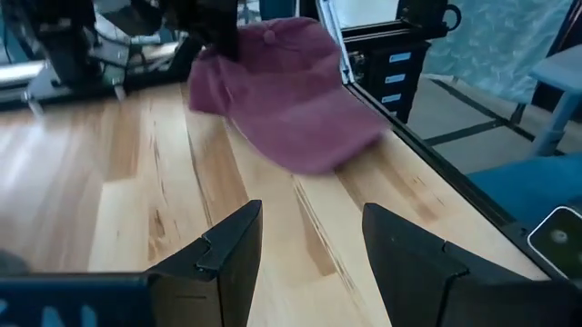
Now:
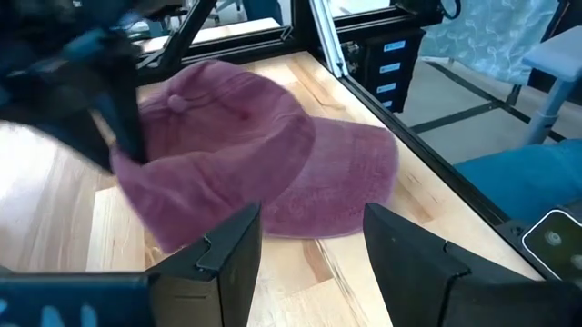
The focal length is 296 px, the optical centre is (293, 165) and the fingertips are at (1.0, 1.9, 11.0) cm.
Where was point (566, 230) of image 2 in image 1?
[573, 228]
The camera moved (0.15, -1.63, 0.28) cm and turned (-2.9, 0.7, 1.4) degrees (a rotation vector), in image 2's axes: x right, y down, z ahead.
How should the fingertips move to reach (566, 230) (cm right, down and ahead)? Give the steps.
Match in image 1: (573, 228)
Lens distortion: small
Without the rotation = (573, 228) rotated by (2.9, -0.7, -1.4) degrees = (565, 205)
Parallax in y = 205 - 230 = -25 px
Pixels from centre = 205 - 165 = 40 px
Depth = (focal length * move down - pixels from centre * move ahead) / parallax = (296 * (-1.63) - 40 * 0.28) / (-25) = (-482.48 - 11.2) / (-25) = -493.68 / (-25) = 19.7 cm
Right of the camera: about 18.5 cm
Down from the camera: about 4.4 cm
From the fingertips = (right, down, depth) - fingertips = (18.5, 4.4, 19.7) - (1.0, 1.9, 11.0) = (17.5, 2.5, 8.7) cm
Would closing now pinch that exact spot? no
